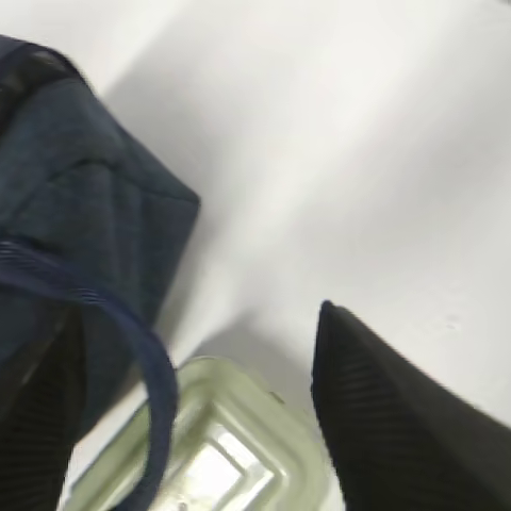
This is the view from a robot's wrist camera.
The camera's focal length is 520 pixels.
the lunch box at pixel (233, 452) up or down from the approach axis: down
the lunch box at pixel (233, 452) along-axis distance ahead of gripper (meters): 0.109
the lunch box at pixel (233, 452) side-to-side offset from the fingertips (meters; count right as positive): 0.020
